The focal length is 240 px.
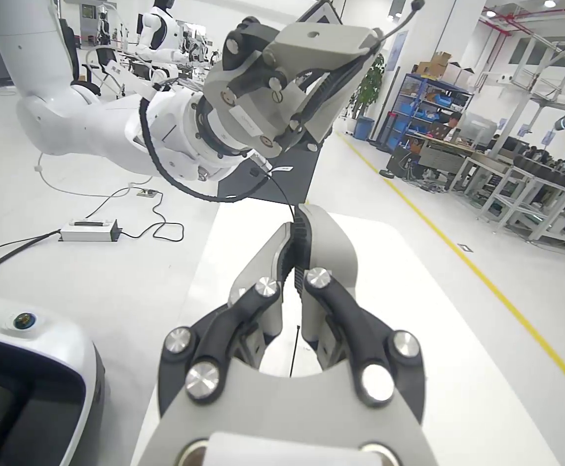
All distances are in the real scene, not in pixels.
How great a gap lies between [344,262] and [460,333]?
566 millimetres

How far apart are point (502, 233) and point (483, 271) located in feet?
4.87

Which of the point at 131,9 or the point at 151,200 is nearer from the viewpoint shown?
the point at 151,200

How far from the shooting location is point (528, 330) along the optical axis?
161.4 centimetres

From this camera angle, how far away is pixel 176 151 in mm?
247

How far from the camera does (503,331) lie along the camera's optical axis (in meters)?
1.56

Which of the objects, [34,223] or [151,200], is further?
[151,200]

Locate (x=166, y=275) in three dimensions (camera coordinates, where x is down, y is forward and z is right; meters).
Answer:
(0.226, 1.249, -0.601)

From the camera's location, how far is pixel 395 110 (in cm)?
479.9

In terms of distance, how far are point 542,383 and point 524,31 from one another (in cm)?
691.7

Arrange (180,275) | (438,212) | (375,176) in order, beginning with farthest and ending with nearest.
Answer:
1. (375,176)
2. (438,212)
3. (180,275)

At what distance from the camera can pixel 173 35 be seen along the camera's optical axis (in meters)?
1.98

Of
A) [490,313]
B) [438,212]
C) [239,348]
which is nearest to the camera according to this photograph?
[239,348]

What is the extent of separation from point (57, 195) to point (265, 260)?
2.12m

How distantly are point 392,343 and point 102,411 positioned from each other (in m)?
0.85

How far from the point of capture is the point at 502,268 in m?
2.27

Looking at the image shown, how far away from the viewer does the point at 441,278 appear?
1.93 metres

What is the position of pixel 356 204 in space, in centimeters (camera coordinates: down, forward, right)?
(-34.1, 282.1, 92.1)

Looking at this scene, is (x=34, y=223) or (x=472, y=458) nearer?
(x=472, y=458)

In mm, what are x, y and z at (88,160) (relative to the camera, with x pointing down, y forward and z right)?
(-639, 2009, -1714)

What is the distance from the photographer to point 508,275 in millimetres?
2188

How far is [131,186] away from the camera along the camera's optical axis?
1858 millimetres

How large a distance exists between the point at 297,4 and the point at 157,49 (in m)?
4.72
